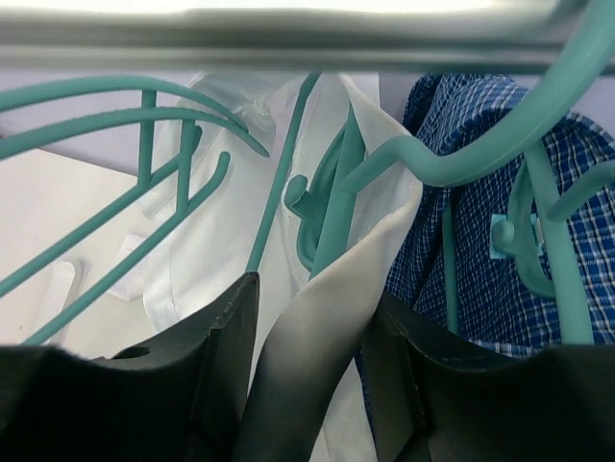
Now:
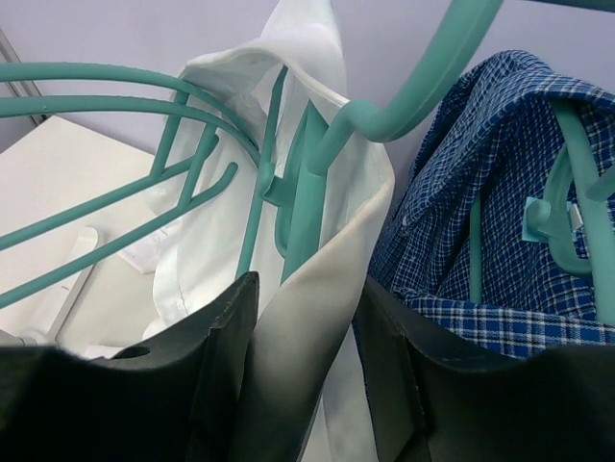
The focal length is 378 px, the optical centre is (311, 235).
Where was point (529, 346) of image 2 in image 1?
hidden
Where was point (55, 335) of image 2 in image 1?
hidden
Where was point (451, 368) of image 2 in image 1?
on the gripper
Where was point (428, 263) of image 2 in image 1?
[408, 267]
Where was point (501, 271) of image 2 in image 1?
[479, 280]
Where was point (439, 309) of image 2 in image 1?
hidden
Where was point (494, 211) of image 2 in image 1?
[466, 217]
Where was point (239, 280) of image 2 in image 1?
on the gripper
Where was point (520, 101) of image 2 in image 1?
[478, 117]
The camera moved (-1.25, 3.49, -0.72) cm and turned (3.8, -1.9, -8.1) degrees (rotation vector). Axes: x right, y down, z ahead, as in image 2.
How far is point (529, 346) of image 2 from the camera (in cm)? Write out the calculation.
In image 1: hidden, so can't triangulate
Depth ≈ 12.6 cm
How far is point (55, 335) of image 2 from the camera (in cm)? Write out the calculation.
In image 1: hidden, so can't triangulate
Depth ≈ 47.2 cm
